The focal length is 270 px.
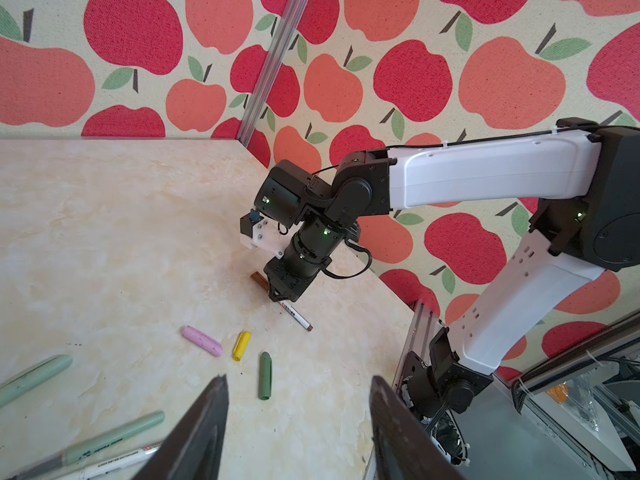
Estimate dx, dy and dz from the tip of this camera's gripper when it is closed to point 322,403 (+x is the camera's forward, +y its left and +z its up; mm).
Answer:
(308, -10, -176)

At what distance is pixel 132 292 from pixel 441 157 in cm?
41.4

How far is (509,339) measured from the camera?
0.39 m

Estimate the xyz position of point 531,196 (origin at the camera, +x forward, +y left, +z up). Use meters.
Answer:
(0.296, -0.216, 0.043)

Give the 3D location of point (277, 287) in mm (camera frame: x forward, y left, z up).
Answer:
(394, 65, -64)

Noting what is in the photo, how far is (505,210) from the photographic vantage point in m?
0.64

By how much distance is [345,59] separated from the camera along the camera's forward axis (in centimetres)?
69.7

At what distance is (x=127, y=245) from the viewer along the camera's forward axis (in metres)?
0.39

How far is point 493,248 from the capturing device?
2.190ft

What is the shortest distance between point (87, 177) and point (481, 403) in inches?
34.59

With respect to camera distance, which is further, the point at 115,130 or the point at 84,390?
the point at 115,130

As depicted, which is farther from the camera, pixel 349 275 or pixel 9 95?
pixel 349 275

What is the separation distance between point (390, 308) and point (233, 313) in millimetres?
402

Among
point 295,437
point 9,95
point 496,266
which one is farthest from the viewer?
point 496,266

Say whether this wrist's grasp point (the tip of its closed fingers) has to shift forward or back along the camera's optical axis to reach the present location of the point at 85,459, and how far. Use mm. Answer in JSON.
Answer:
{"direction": "forward", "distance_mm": 135}

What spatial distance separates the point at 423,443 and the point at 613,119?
0.73 m

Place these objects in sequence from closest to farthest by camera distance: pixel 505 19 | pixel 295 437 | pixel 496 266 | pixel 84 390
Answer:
pixel 84 390 < pixel 295 437 < pixel 505 19 < pixel 496 266

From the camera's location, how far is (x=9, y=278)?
0.28 metres

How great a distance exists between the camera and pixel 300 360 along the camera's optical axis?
0.43 m

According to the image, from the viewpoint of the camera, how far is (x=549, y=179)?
285 millimetres

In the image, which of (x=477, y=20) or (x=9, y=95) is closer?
(x=9, y=95)

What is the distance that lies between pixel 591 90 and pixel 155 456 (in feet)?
2.52

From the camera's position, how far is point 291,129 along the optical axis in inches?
32.26

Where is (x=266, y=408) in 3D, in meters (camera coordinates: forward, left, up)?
(0.352, 0.072, -0.206)

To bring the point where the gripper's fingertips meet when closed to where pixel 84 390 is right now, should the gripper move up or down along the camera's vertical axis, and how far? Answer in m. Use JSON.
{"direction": "down", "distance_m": 0.095}

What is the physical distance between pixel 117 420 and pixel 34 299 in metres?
0.16

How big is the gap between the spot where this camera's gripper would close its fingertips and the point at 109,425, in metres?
0.28
